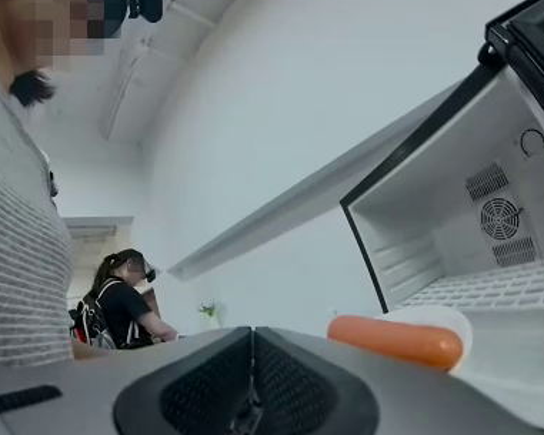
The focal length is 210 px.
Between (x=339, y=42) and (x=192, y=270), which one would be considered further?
(x=192, y=270)

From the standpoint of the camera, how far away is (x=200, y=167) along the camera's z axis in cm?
142.3

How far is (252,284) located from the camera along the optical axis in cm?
134.1

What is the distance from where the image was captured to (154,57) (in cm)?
134.3

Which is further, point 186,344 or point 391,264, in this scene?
point 391,264

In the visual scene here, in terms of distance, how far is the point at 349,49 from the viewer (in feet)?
2.664

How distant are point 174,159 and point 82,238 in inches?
129.59

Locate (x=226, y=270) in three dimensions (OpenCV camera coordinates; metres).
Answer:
(-0.322, 0.377, 1.482)

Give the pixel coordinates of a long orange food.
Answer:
(396, 340)

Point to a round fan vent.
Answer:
[500, 216]

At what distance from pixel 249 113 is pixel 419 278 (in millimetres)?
1117

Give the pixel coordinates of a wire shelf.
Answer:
[509, 283]

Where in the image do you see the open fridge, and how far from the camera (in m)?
[439,207], 0.448 m

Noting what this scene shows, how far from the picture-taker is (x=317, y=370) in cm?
6.5

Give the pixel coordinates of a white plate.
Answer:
[454, 325]

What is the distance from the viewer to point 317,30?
2.884 ft

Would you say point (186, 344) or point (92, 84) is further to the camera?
point (92, 84)

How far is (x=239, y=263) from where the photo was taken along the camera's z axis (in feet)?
4.627

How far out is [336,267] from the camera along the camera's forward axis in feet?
3.362

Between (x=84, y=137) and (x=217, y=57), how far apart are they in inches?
60.90

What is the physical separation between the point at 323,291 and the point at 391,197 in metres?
0.745

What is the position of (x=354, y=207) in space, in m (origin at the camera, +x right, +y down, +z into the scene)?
(0.173, -0.021, 0.441)
